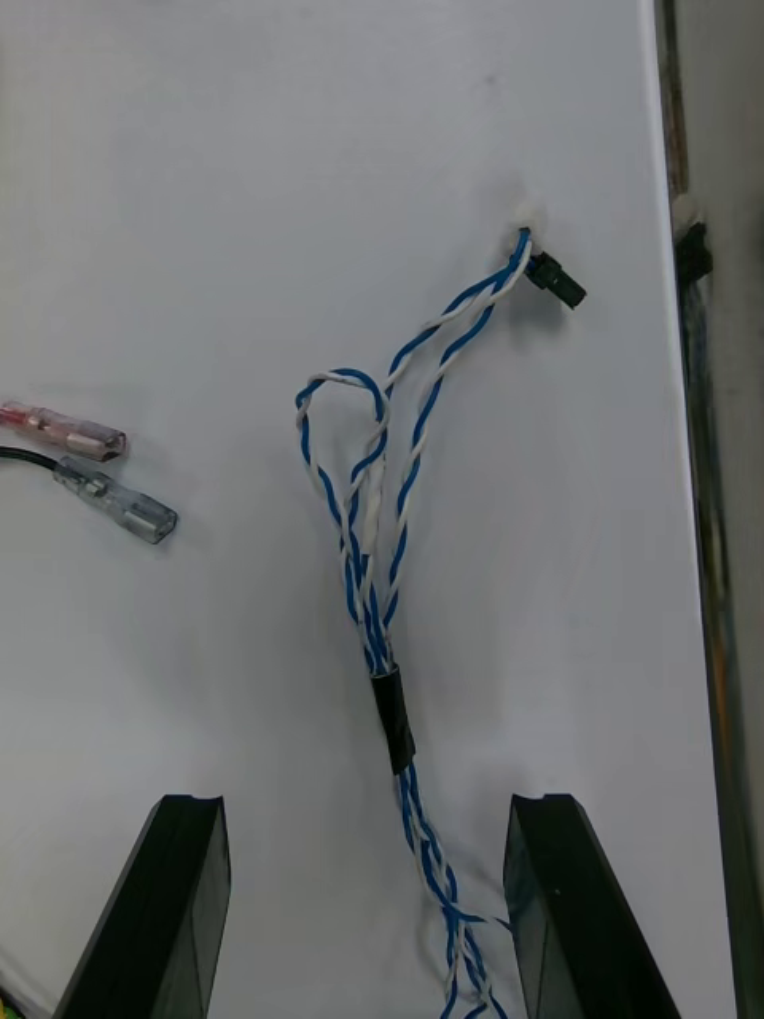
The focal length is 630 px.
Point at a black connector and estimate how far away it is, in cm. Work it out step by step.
Pixel: (541, 271)
Edge pixels: (530, 261), (582, 300)
Apparent size = √((582 - 530)² + (300 - 261)²) = 65 px
Actual size ≈ 1.0 cm
Distance from the camera = focal length · actual size / apparent size = 630 · 1.0 / 65 = 9.7 cm
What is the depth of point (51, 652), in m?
0.123
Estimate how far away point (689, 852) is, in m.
0.126
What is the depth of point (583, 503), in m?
0.112
